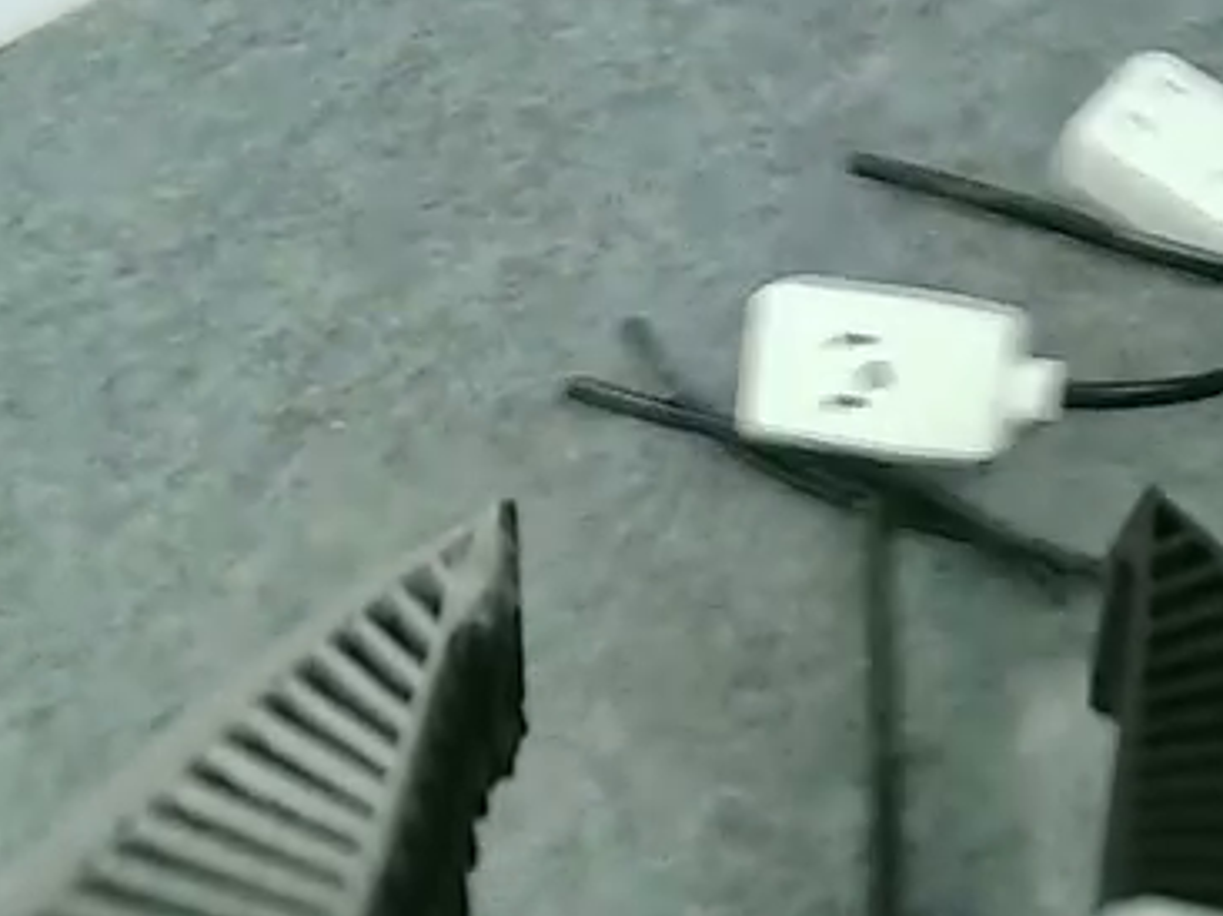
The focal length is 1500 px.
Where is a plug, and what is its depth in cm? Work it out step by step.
Position in the image: (873, 369)
Edge pixels: (744, 353), (1062, 395)
Span in pixels = √((1062 - 744)² + (395 - 353)²) = 321 px
Real span ≈ 6.0 cm
Distance from the camera = focal length · real span / span in pixels = 1500 · 6.0 / 321 = 28.0 cm
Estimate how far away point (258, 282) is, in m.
0.36
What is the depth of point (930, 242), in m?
0.33
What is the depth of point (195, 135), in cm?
39.5
